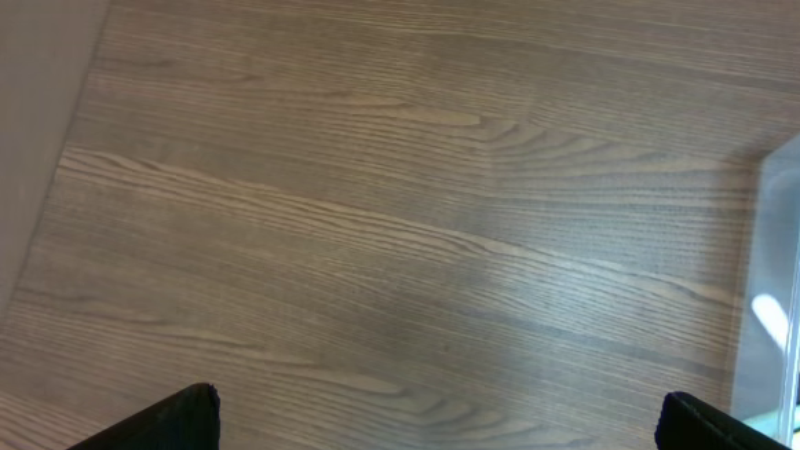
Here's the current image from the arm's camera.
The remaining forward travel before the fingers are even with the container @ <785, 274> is 23.5 centimetres.
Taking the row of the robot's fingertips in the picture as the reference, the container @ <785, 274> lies above it.
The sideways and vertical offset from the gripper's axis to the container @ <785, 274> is 27.1 centimetres right and 10.0 centimetres down.
